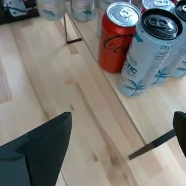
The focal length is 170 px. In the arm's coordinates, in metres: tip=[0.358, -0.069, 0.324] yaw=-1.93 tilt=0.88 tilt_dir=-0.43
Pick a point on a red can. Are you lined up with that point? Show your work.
Red can: pixel (119, 36)
Going straight down, the gripper lands at: (101, 168)
Gap right in the image ≈ 0.009 m
Gap up in the image ≈ 0.159 m
Image right, in the arm's axes = (cos(yaw), sin(yaw)) = (cos(-1.93), sin(-1.93)) = (-0.352, -0.936)
Image up, in the arm's axes = (-sin(yaw), cos(yaw)) = (0.936, -0.352)
Move = gap right * image right + gap up * image up = 0.009 * (-0.352, -0.936) + 0.159 * (0.936, -0.352) = (0.146, -0.064) m
Goal = tip + move = (0.358, -0.069) + (0.146, -0.064) = (0.504, -0.133) m
Length of the move = sqrt(0.146^2 + (-0.064)^2) = 0.159 m
Lined up (within 0.02 m)? 0.159 >= 0.02, so no
